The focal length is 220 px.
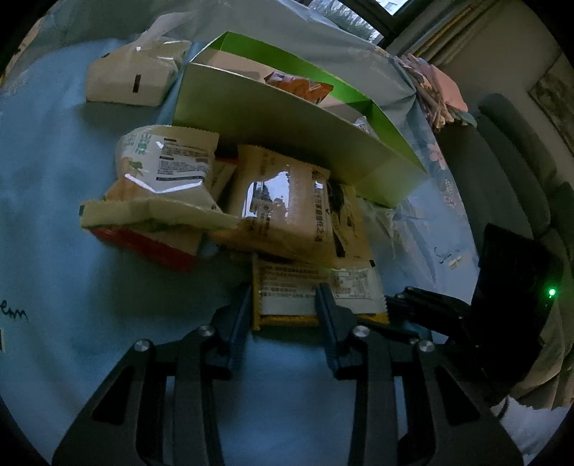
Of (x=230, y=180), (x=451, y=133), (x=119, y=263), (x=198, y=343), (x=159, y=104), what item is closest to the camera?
(x=198, y=343)

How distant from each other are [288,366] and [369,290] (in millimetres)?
72

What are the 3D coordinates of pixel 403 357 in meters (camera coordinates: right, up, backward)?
(0.042, -0.045, -0.064)

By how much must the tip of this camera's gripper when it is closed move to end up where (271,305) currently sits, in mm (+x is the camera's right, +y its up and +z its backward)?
(-9, -3, 18)

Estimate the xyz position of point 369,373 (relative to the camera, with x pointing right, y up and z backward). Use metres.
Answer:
(0.025, -0.043, -0.055)

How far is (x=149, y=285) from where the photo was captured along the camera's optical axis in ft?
0.308

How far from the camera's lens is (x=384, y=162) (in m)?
0.192

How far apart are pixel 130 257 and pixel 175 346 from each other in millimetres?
57

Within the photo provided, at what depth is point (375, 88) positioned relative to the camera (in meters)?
0.529

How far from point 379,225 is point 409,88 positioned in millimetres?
720

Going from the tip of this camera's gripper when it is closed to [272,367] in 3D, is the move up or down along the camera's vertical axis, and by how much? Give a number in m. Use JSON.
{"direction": "down", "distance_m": 0.036}

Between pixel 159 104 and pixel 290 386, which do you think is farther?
pixel 159 104

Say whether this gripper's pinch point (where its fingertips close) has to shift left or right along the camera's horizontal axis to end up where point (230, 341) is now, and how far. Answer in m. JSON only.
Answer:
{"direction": "left", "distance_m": 0.021}

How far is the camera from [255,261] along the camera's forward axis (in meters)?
0.123

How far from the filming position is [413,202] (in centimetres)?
31.6

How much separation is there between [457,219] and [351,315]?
2.194 feet

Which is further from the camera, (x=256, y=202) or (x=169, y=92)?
(x=169, y=92)

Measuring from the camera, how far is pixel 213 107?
0.420 ft

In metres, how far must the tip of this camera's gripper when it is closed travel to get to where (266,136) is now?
0.115

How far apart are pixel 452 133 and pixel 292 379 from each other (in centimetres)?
107.5

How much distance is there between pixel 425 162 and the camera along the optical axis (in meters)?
0.590

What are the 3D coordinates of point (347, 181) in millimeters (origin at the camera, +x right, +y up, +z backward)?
(60, 54, -213)

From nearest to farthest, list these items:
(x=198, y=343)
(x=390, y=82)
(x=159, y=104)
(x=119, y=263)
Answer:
(x=198, y=343), (x=119, y=263), (x=159, y=104), (x=390, y=82)

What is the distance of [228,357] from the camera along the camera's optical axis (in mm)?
68

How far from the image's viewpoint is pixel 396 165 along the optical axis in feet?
0.644

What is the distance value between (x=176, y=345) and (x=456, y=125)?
1148 mm

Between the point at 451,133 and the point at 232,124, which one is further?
the point at 451,133
